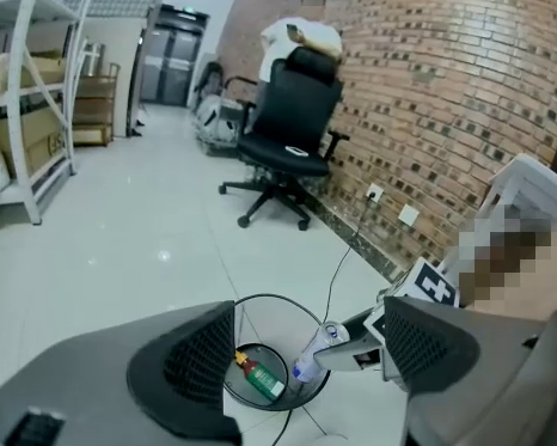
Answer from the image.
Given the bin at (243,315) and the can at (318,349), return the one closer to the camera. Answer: I'd say the can.
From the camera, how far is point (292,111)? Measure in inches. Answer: 43.3 in, roughly.
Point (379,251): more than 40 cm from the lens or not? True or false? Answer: True.
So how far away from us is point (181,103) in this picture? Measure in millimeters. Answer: 4699 mm.
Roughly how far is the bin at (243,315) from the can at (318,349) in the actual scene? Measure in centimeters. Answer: 45.8 cm
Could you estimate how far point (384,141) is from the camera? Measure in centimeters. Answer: It's about 88.1 cm away.
